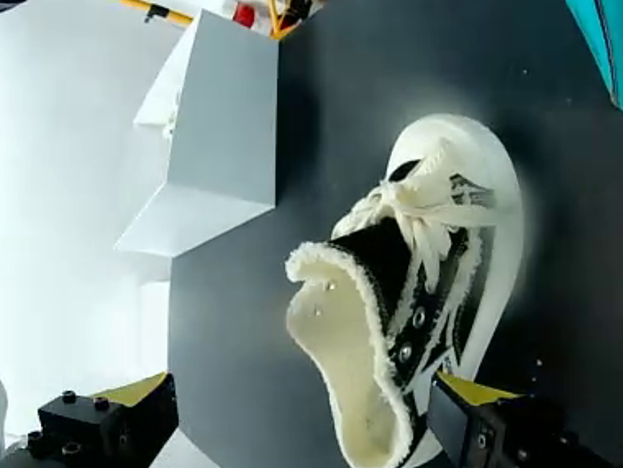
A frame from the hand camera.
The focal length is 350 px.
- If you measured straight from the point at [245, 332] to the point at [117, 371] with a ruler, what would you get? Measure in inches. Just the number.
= 49.7
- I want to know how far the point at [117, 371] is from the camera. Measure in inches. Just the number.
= 51.1
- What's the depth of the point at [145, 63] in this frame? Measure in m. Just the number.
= 1.416
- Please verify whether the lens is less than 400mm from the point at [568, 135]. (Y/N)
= Y.
